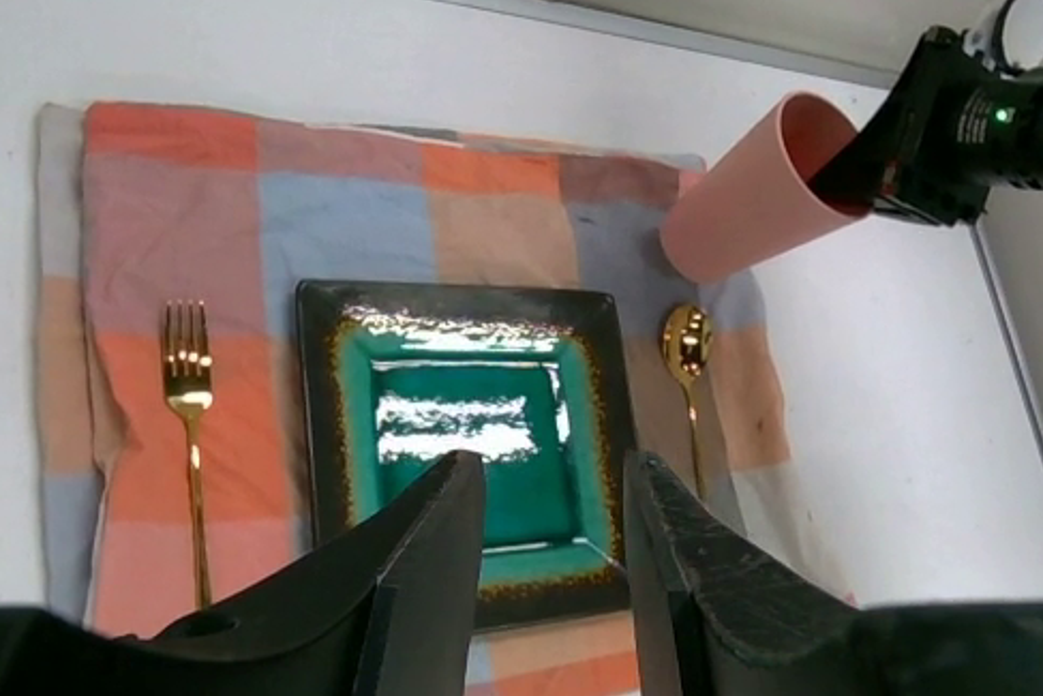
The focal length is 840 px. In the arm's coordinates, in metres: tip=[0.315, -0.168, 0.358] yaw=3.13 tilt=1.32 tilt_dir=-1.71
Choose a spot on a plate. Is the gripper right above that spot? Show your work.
Plate: at (420, 371)
Where the gripper would land: (275, 638)
Error right in the image ≈ 0.062 m
Error up in the image ≈ 0.155 m
Image right, in the arm's axes = (cos(yaw), sin(yaw)) = (cos(3.13), sin(3.13)) = (-1.000, 0.012)
Image up, in the arm's axes = (-sin(yaw), cos(yaw)) = (-0.012, -1.000)
Move = error right · image right + error up · image up = 0.062 · (-1.000, 0.012) + 0.155 · (-0.012, -1.000) = (-0.064, -0.154) m
Target = tip + move = (0.315, -0.168) + (-0.064, -0.154) = (0.251, -0.322) m
Distance to move = √((-0.064)² + (-0.154)²) = 0.167 m
Lined up (within 0.02 m)? 0.167 ≥ 0.02, so no
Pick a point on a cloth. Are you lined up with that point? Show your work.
Cloth: at (217, 206)
Where the gripper would land: (275, 638)
Error right in the image ≈ -0.065 m
Error up in the image ≈ 0.229 m
Image right, in the arm's axes = (cos(yaw), sin(yaw)) = (cos(3.13), sin(3.13)) = (-1.000, 0.012)
Image up, in the arm's axes = (-sin(yaw), cos(yaw)) = (-0.012, -1.000)
Move = error right · image right + error up · image up = -0.065 · (-1.000, 0.012) + 0.229 · (-0.012, -1.000) = (0.062, -0.230) m
Target = tip + move = (0.315, -0.168) + (0.062, -0.230) = (0.377, -0.398) m
Distance to move = √(0.062² + (-0.230)²) = 0.238 m
Lined up (within 0.02 m)? 0.238 ≥ 0.02, so no
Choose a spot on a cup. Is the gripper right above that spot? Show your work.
Cup: at (750, 210)
Where the gripper would land: (275, 638)
Error right in the image ≈ 0.234 m
Error up in the image ≈ 0.255 m
Image right, in the arm's axes = (cos(yaw), sin(yaw)) = (cos(3.13), sin(3.13)) = (-1.000, 0.012)
Image up, in the arm's axes = (-sin(yaw), cos(yaw)) = (-0.012, -1.000)
Move = error right · image right + error up · image up = 0.234 · (-1.000, 0.012) + 0.255 · (-0.012, -1.000) = (-0.237, -0.252) m
Target = tip + move = (0.315, -0.168) + (-0.237, -0.252) = (0.078, -0.420) m
Distance to move = √((-0.237)² + (-0.252)²) = 0.346 m
Lined up (within 0.02 m)? 0.346 ≥ 0.02, so no
